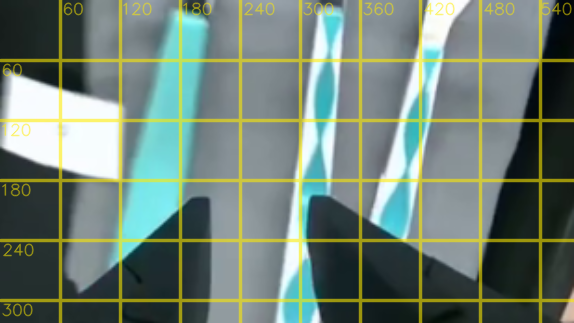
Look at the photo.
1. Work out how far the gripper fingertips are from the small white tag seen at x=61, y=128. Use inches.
3.1 inches.
